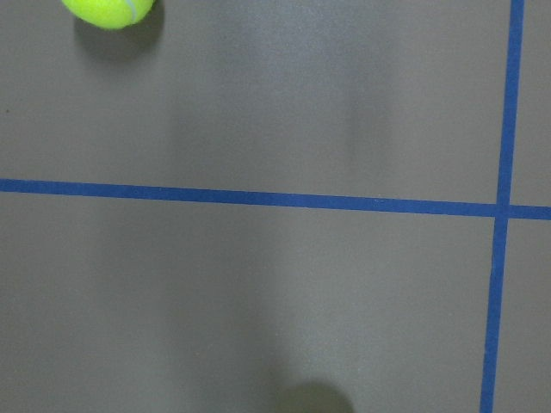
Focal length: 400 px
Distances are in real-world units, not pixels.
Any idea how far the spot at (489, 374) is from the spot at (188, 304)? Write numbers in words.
nine inches
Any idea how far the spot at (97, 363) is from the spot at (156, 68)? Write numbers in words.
nine inches
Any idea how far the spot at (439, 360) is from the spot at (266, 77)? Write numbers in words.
ten inches
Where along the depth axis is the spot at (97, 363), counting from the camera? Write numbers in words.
thirteen inches
